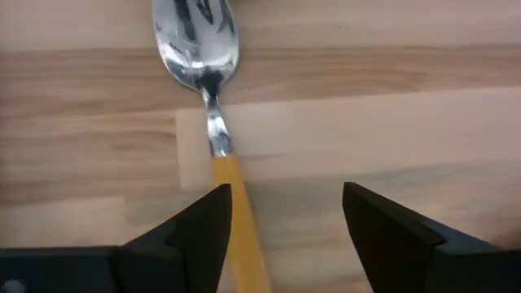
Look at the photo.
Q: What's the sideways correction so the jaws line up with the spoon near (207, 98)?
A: 4.1 cm left
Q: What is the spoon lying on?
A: The spoon is lying on a wood-grain surface.
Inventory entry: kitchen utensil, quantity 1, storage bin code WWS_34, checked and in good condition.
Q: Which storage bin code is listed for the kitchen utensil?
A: The listed storage bin code is WWS_34.
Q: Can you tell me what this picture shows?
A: A spoon with a shiny metal head and a yellow-orange handle lies on a wood-grain surface, with two black gripper fingers at the bottom of the view.
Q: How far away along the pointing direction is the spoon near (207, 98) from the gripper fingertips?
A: 5.0 cm
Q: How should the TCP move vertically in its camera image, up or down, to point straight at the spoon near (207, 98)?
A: up
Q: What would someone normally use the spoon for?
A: eating or stirring food
